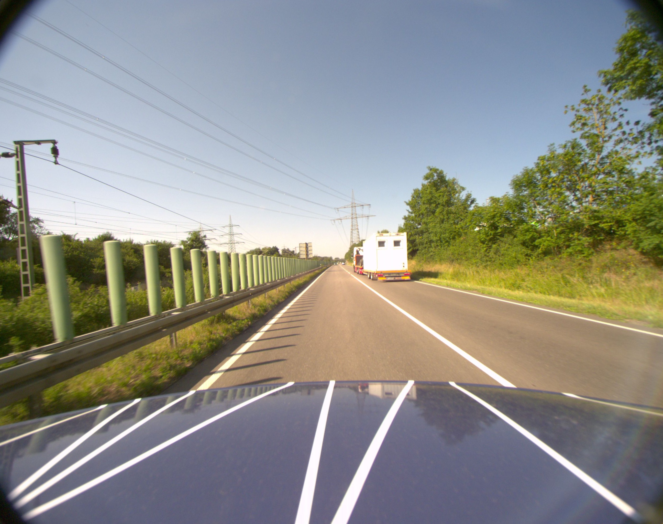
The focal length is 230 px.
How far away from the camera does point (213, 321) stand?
5240 millimetres

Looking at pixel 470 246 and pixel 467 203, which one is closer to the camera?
pixel 470 246

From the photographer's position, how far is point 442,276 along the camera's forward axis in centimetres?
1869

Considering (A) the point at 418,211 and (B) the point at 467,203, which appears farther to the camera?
(A) the point at 418,211

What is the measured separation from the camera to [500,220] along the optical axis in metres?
15.0

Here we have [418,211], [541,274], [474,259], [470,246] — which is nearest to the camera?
[541,274]

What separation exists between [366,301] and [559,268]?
8.90 meters

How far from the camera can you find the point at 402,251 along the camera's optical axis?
50.8 feet

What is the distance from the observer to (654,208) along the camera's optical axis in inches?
298

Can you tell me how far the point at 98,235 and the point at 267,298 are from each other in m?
46.9

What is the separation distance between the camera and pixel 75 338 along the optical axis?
4706 mm

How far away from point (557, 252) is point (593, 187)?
3552 mm

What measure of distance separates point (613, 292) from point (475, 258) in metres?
9.74

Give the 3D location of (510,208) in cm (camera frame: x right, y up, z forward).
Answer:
(961, 304, 1258)

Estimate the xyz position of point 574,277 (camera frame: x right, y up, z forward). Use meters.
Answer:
(10.20, -0.55, 9.81)

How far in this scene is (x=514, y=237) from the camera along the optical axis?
14.3 metres

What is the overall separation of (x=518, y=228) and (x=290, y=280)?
1557cm

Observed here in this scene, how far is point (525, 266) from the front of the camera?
13.2 m

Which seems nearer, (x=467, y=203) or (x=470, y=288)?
(x=470, y=288)

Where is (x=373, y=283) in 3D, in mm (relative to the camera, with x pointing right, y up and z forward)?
(2949, -1393, 16768)

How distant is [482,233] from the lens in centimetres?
1565

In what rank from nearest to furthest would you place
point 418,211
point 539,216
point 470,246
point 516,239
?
1. point 539,216
2. point 516,239
3. point 470,246
4. point 418,211

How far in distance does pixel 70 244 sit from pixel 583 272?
2058 inches
